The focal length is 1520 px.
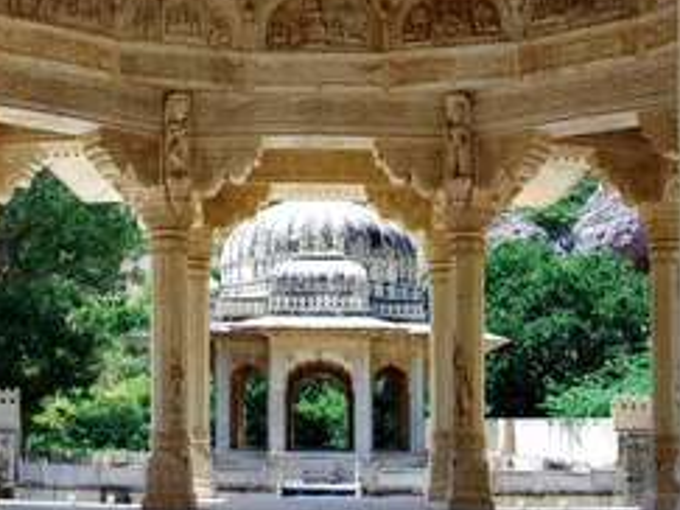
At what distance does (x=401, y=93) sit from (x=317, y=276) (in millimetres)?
20662

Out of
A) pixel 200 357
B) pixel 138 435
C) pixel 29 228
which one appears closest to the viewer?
pixel 200 357

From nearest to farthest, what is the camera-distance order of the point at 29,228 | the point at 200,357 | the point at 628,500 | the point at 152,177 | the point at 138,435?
the point at 152,177 < the point at 200,357 < the point at 628,500 < the point at 29,228 < the point at 138,435

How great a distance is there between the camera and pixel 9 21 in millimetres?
15749

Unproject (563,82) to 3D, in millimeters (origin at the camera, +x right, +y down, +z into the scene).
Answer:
(2452, -1886, 16609)

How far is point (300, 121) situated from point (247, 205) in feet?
14.7

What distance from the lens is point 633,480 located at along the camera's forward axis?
32.6 meters

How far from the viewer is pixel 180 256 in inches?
708

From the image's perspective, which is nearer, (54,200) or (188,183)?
(188,183)

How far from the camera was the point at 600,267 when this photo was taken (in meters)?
50.9

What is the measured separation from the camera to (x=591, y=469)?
33219 millimetres

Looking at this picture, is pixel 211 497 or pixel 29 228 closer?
pixel 211 497

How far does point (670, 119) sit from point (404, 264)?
953 inches

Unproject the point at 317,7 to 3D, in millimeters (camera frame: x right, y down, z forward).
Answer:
(-256, -2830, 17281)

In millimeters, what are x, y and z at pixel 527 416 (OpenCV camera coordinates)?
(6114, 5240, 49850)

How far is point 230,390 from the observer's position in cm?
3964

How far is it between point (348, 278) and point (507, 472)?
26.9 ft

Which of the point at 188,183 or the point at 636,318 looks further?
the point at 636,318

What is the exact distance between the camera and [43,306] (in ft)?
120

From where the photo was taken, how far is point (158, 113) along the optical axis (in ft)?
56.7

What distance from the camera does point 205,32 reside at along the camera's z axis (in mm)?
17115

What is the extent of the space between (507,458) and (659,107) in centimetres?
2607

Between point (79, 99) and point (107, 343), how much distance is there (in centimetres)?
2468
